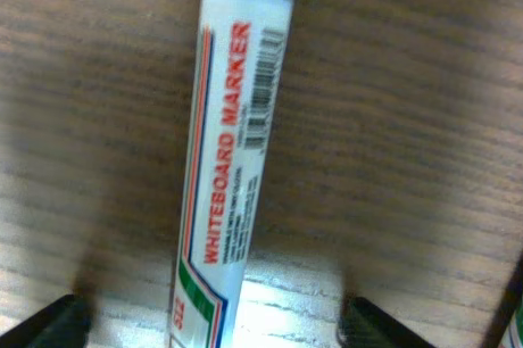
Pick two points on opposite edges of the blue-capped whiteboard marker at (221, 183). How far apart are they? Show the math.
Real size ≈ 1.5 cm
Opposite edges: (184, 179), (261, 188)
Apparent size = √((261 − 184)² + (188 − 179)²) = 78 px
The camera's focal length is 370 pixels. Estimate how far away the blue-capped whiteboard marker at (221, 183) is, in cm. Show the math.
Depth = focal length × real size / apparent size = 370 × 1.5 / 78 = 7.1 cm
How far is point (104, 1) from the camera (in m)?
0.07
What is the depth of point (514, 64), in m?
0.08
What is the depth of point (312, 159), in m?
0.08
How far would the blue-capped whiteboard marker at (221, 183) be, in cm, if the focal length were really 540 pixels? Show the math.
Depth = focal length × real size / apparent size = 540 × 1.5 / 78 = 10.4 cm
